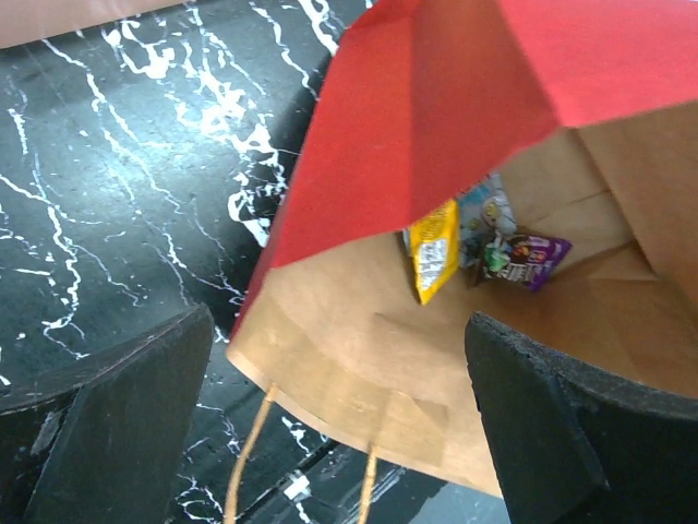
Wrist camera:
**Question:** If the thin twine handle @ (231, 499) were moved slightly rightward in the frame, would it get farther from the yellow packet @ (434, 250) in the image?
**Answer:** No

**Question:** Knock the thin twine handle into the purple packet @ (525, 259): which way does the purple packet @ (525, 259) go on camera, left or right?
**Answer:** Right

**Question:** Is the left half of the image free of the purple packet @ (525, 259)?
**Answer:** Yes

